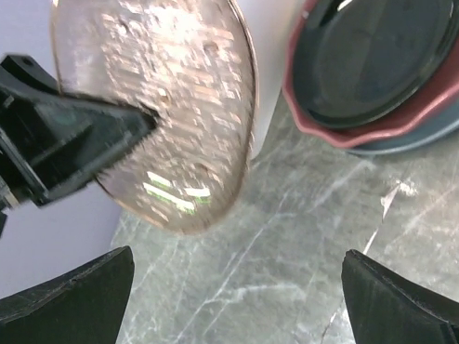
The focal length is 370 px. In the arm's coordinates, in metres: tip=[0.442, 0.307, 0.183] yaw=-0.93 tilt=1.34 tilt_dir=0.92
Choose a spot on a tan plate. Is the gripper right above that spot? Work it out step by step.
Tan plate: at (169, 51)
Spot straight below the gripper: (425, 290)
Error right in the image ≈ -0.027 m
Error up in the image ≈ 0.110 m
Image right, in the arm's axes = (cos(yaw), sin(yaw)) = (cos(-0.93), sin(-0.93)) = (0.598, -0.802)
Image up, in the arm's axes = (-sin(yaw), cos(yaw)) = (0.802, 0.598)
Move = error right × image right + error up × image up = -0.027 × (0.598, -0.802) + 0.110 × (0.802, 0.598) = (0.072, 0.087) m
Goal = tip + move = (0.442, 0.307) + (0.072, 0.087) = (0.514, 0.394) m
Distance to move = √(0.072² + 0.087²) = 0.113 m
Lined up (within 0.02 m)? 0.113 ≥ 0.02, so no
